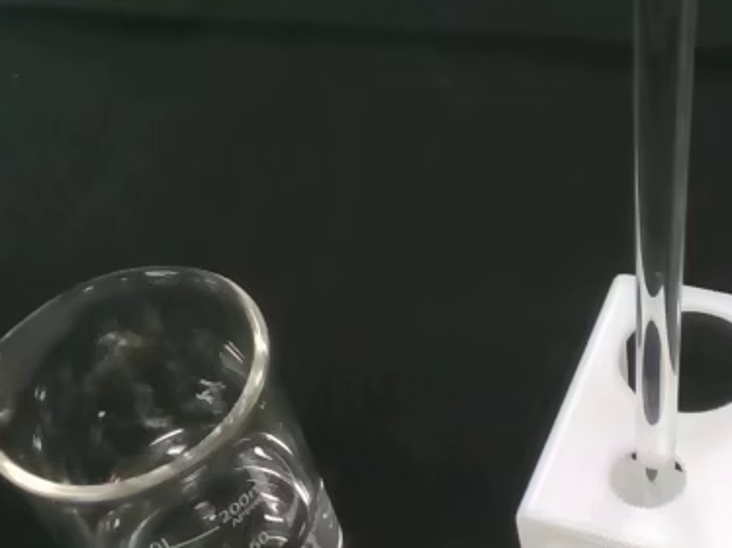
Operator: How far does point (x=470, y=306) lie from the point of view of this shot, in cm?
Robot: 39.6 cm
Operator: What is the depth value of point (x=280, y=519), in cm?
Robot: 29.5 cm
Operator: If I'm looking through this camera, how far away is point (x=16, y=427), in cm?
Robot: 29.2 cm
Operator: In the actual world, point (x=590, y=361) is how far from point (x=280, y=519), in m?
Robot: 0.087 m
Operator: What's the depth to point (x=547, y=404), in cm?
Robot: 36.3 cm
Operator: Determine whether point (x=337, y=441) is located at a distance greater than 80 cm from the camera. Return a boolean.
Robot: false
